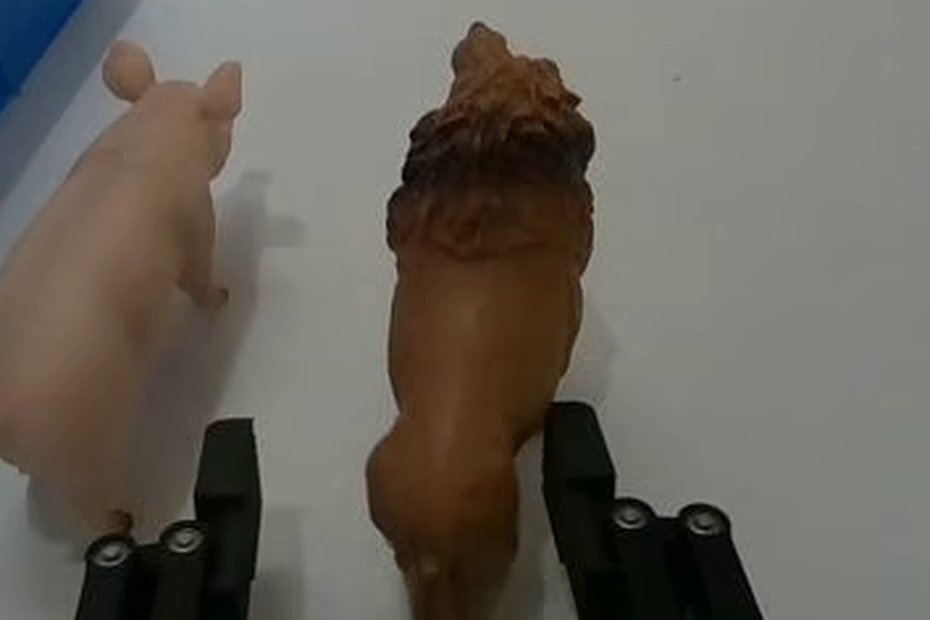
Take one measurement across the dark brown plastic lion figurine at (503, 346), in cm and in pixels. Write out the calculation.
Actual span ≈ 2.8 cm
Edges: (390, 337), (570, 352)
Apparent span = √((570 - 390)² + (352 - 337)²) = 181 px
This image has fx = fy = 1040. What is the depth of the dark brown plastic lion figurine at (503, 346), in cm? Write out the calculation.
Distance from the camera = focal length × actual span / apparent span = 1040 × 2.8 / 181 = 16.1 cm
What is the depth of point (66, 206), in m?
0.181
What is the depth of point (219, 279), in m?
0.228
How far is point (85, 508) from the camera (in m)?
0.185
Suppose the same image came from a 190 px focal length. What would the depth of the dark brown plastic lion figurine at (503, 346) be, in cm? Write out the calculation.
Distance from the camera = focal length × actual span / apparent span = 190 × 2.8 / 181 = 2.9 cm
